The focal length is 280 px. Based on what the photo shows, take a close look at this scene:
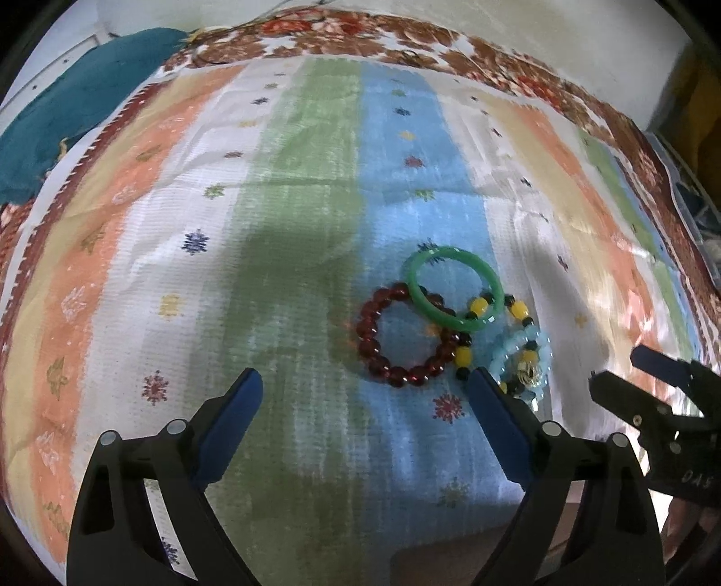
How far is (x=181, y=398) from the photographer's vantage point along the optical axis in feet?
0.433

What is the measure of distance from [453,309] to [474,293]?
0.078ft

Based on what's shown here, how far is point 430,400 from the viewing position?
0.160 m

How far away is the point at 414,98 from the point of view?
12.88 inches

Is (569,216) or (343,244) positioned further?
(569,216)

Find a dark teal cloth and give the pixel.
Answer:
(81,104)

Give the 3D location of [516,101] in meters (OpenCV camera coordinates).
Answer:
(0.337, -0.439, 0.433)

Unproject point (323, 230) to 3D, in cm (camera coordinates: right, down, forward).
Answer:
(-3.2, -5.2, 20.5)

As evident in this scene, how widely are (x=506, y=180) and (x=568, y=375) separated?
214 millimetres

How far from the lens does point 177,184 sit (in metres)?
0.206

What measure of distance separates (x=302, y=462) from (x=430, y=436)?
0.250 ft

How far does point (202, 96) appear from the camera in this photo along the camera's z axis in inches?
11.29

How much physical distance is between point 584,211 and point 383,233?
29.8 centimetres

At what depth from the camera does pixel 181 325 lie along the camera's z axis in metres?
0.153

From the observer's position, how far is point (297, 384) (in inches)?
5.95

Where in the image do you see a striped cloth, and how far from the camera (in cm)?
[315, 216], 21.0 cm

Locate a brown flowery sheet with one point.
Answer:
(360,35)

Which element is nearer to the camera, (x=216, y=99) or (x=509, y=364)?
(x=509, y=364)

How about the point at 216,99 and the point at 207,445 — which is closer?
the point at 207,445

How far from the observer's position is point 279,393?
5.77 inches
